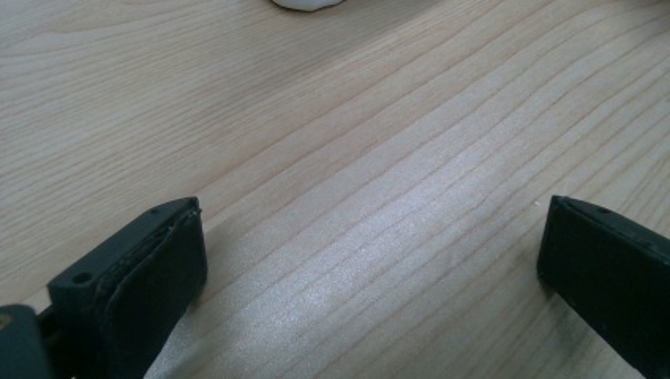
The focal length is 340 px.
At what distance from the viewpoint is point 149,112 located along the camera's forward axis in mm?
124

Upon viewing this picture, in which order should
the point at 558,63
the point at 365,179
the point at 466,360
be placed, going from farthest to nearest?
1. the point at 558,63
2. the point at 365,179
3. the point at 466,360

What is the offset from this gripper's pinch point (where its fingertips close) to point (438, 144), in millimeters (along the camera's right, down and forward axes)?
(26, -23, 4)

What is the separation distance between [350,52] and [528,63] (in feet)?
0.231

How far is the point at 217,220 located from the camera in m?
0.106

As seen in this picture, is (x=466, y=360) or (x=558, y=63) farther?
(x=558, y=63)

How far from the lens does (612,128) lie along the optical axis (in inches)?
4.73

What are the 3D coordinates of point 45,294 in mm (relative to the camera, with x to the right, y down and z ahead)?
(-82, 29, 96)

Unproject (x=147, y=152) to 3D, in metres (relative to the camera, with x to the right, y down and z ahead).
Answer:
(-0.064, -0.013, 0.117)

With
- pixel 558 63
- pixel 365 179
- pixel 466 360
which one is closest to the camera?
pixel 466 360

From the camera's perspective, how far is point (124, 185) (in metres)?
0.112

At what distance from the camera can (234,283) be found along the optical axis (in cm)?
9.8

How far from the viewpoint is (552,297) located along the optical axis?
0.093m

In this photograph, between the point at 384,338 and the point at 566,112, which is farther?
the point at 566,112

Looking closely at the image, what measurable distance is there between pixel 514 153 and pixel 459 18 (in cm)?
6.9

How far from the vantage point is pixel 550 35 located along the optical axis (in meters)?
0.141

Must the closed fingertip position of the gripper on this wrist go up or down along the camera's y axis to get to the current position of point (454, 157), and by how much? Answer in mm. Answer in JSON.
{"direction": "up", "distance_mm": 18}

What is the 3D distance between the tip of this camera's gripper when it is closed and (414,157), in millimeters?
25

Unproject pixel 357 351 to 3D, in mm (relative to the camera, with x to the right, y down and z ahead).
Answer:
(6, 43, 90)

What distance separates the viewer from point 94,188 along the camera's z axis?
0.111m

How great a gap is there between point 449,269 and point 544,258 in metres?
0.025

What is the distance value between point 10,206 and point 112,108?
0.045 meters

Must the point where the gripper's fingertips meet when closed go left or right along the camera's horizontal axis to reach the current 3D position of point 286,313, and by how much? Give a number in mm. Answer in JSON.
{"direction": "left", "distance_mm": 23}

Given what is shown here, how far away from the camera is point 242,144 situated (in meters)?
0.118

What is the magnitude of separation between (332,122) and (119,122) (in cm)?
7.7

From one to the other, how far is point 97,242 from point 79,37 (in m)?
0.095
